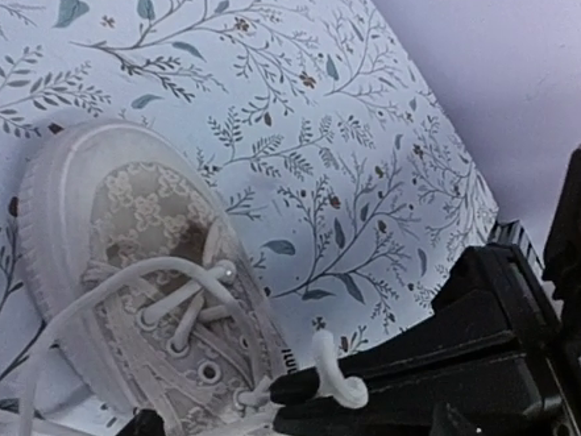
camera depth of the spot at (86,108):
22.6 cm
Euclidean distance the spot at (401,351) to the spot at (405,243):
26.4 cm
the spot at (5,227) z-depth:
17.7 cm
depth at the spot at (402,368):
13.0 cm
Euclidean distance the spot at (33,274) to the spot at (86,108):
10.5 cm
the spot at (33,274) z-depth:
16.3 cm
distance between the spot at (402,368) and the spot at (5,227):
17.5 cm
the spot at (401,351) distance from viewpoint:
13.4 cm
